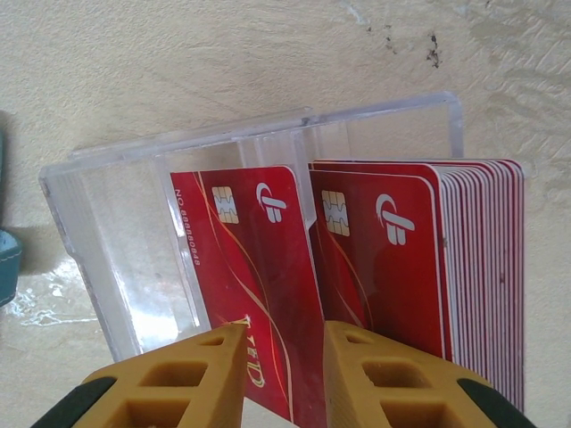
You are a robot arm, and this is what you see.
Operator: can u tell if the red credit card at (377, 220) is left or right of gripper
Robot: Easy: right.
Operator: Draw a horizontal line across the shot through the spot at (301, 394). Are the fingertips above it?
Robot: Yes.
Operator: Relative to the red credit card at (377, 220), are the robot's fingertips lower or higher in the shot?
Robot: In the shot, the robot's fingertips appear lower than the red credit card at (377, 220).
